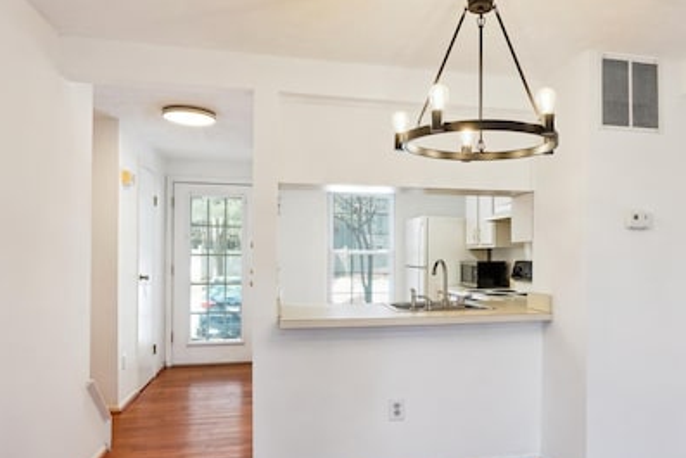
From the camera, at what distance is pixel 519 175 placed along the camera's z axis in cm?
342

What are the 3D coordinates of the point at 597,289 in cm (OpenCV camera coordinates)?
(137, 33, 280)

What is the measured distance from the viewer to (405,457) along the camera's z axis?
3.17m

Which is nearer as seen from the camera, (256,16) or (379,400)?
(256,16)

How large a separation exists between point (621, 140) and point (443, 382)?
172 centimetres

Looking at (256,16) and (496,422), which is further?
(496,422)

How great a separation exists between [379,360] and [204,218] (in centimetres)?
390

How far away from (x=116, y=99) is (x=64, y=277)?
1468mm

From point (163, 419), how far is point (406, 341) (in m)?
2.30

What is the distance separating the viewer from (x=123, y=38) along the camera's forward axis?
302cm

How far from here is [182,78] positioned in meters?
3.08

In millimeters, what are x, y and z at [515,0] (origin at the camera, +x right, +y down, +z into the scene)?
(748, -982, 2312)

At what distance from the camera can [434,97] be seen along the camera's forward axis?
189cm

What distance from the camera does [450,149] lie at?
3.53 m

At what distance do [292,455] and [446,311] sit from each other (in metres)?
1.19

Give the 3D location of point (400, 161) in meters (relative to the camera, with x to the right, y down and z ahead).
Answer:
(0.35, -0.40, 3.29)

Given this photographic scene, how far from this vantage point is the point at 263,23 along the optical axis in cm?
270

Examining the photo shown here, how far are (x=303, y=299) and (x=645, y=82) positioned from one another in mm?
4435

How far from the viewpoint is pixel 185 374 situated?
607 centimetres

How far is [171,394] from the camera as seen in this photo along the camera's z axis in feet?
17.1

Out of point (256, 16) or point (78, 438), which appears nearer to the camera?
point (256, 16)
